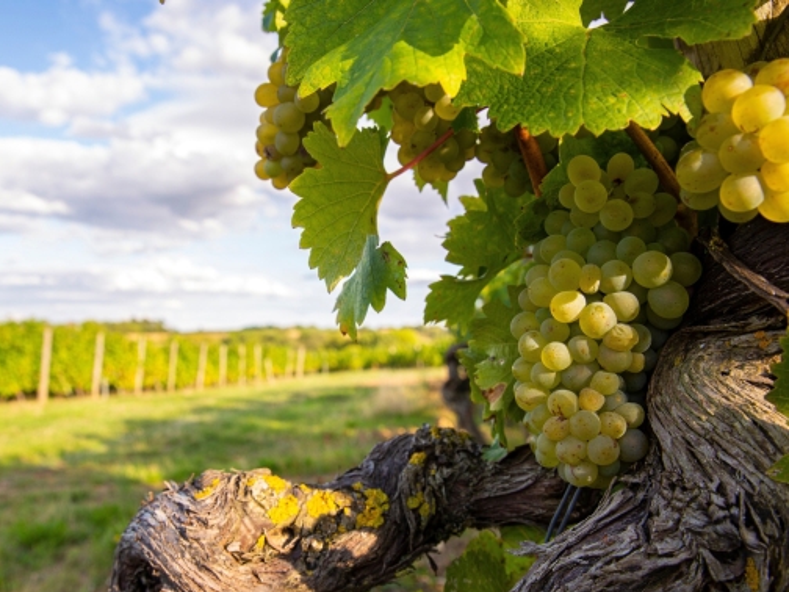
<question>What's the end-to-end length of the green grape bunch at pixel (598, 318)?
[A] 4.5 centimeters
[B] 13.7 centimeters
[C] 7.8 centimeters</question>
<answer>B</answer>
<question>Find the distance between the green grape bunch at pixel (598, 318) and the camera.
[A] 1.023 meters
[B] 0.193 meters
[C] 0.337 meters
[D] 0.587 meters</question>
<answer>C</answer>
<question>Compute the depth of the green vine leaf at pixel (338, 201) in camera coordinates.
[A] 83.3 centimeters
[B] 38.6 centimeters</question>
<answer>B</answer>
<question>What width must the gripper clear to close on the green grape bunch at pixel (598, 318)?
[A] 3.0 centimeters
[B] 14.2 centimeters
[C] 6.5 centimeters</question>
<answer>C</answer>
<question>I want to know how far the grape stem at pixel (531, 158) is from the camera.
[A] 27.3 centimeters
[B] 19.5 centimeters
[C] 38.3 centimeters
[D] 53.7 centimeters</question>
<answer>C</answer>
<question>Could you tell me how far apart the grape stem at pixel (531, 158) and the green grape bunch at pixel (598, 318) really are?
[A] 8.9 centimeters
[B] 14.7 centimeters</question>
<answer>A</answer>
